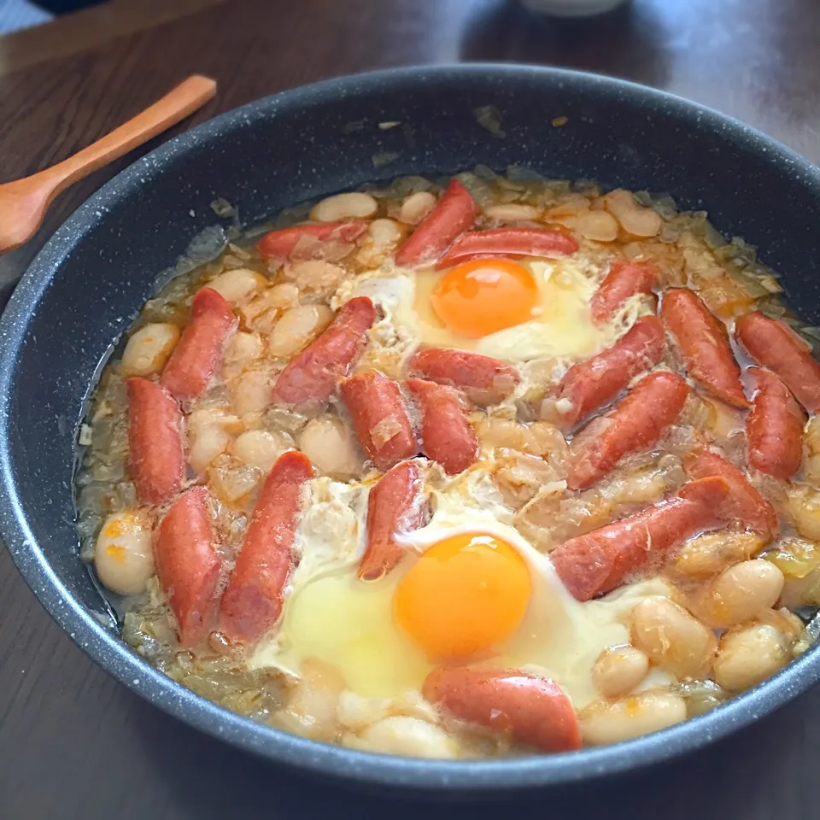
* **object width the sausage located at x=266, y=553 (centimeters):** 1.6
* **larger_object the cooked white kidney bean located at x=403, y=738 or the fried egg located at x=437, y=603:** fried egg
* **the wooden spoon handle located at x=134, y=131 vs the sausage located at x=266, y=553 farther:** wooden spoon handle
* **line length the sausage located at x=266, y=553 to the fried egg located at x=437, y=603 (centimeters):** 5.4
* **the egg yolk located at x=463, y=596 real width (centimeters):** 4.0
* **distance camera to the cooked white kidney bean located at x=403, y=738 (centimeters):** 37.4
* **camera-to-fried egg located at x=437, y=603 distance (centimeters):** 40.0
